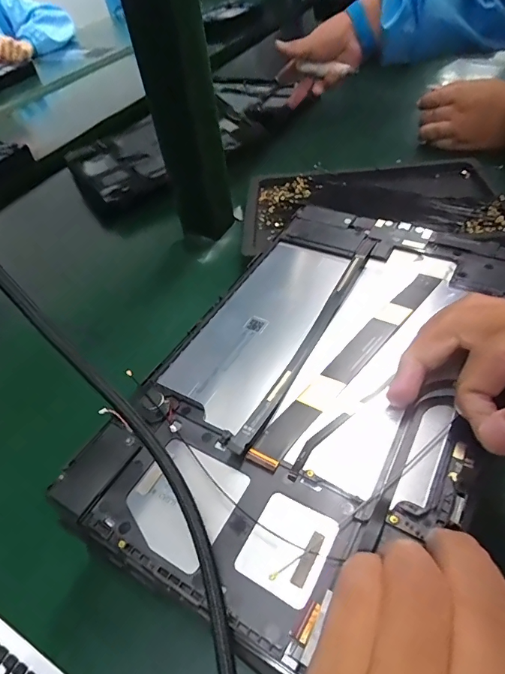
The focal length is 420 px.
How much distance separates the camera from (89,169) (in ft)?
1.803

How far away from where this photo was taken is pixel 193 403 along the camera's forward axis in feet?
0.648

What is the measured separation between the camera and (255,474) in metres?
0.173

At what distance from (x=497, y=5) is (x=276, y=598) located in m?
0.633

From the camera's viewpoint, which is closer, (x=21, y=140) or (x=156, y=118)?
(x=156, y=118)

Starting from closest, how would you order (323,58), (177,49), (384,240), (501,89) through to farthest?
(384,240)
(177,49)
(501,89)
(323,58)

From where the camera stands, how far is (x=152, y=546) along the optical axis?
15.9 centimetres

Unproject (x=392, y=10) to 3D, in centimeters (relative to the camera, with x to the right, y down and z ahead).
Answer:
(17.1, -39.9, 51.2)

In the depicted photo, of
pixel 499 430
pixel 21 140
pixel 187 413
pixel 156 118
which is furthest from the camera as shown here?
pixel 21 140

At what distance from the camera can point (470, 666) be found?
92 mm

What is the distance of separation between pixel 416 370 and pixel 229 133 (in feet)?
1.621

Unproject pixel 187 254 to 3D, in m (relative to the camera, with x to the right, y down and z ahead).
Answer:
(-0.064, -0.082, 0.422)

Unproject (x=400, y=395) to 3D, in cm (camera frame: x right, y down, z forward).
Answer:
(6.4, 2.5, 17.9)

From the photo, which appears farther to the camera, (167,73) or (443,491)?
(167,73)

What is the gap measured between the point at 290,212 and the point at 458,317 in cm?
28.3

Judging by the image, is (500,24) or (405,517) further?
(500,24)

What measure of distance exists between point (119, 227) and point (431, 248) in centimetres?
41.2

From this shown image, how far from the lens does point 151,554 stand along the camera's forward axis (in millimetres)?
157

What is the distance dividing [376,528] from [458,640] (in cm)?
5.6

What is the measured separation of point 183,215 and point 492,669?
0.402 meters

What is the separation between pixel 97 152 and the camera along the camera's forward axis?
581 mm

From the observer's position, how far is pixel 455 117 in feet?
1.611

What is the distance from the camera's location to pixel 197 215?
16.43 inches
